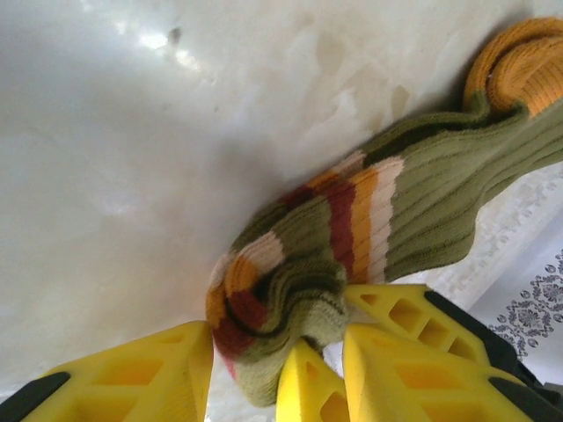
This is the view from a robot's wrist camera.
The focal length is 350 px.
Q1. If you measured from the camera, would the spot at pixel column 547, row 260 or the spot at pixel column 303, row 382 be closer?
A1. the spot at pixel column 303, row 382

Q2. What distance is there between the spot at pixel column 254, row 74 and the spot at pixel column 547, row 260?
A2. approximately 0.707 m

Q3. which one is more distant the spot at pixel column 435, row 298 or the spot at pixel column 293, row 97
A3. the spot at pixel column 435, row 298

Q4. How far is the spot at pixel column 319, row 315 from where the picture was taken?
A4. approximately 0.113 m

